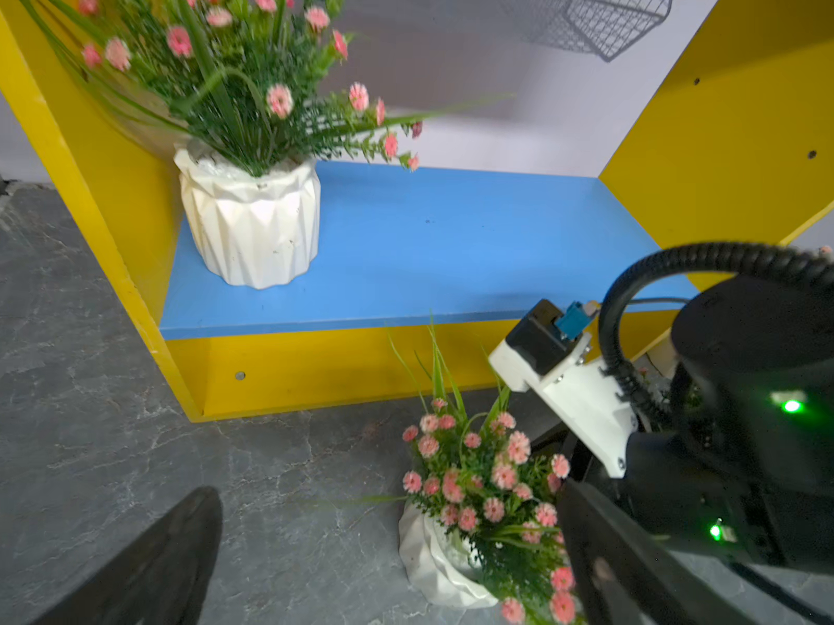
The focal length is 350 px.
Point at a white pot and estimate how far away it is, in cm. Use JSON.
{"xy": [252, 217], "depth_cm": 21.7}
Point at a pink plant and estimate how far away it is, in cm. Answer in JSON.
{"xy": [280, 96], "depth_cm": 14.3}
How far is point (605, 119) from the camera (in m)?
0.619
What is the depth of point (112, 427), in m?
0.319
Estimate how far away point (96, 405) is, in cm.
32.6
